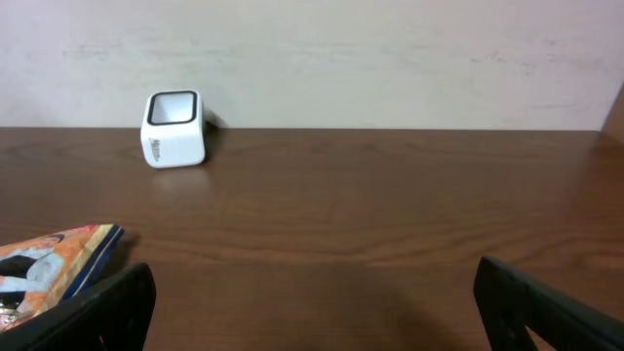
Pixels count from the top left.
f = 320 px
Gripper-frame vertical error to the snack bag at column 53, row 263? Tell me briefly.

Shift 9.7 centimetres down.

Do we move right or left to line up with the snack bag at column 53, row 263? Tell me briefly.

Confirmed: left.

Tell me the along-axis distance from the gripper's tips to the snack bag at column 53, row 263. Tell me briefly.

About 12.3 centimetres, forward only.

